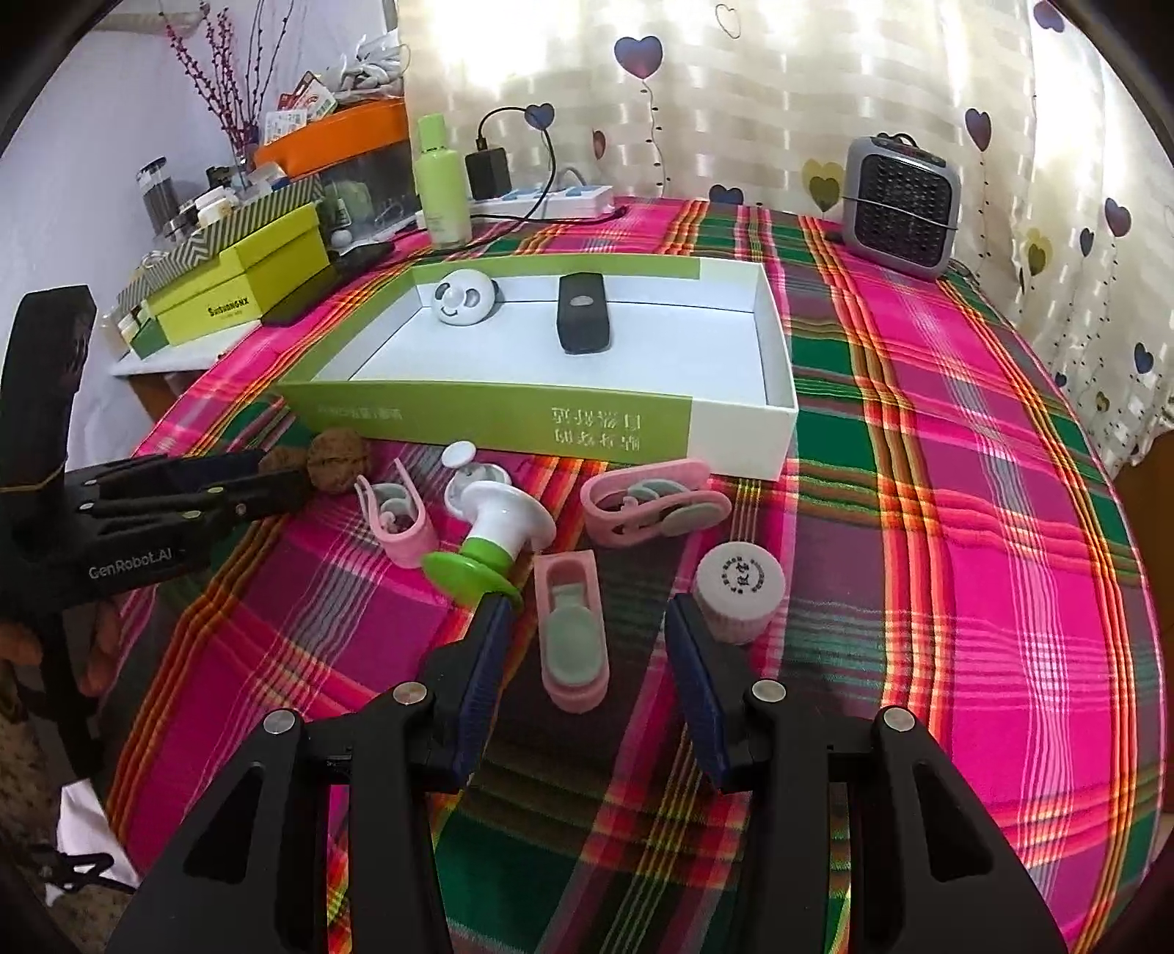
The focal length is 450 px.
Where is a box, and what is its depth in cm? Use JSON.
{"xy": [695, 369], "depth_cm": 21.6}
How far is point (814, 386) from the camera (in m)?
0.204
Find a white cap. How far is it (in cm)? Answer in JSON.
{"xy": [739, 584], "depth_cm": 12.1}
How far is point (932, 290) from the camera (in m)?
0.298
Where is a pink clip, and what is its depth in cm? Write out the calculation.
Position in the image: (629, 521)
Edges: (584, 516), (712, 490)
Apparent size = √((712 - 584)² + (516 - 490)²) = 131 px
Real size ≈ 4.3 cm
Depth = focal length · real size / apparent size = 450 · 4.3 / 131 = 14.8 cm
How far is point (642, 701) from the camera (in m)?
0.118
